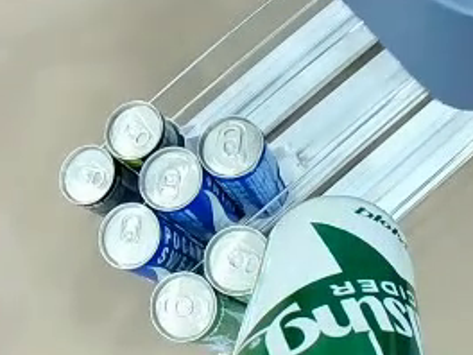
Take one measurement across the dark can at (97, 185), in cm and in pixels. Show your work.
Actual span ≈ 4.6 cm
Edges: (82, 205), (116, 161)
Span in pixels = √((116 − 82)² + (205 − 161)²) = 56 px
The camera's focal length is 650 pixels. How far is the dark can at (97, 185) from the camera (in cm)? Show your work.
Distance from the camera = focal length × actual span / span in pixels = 650 × 4.6 / 56 = 53.4 cm
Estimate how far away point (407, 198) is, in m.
0.603
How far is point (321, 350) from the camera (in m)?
0.123
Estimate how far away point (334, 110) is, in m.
0.630
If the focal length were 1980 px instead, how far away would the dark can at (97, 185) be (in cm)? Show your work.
Distance from the camera = focal length × actual span / span in pixels = 1980 × 4.6 / 56 = 162.6 cm
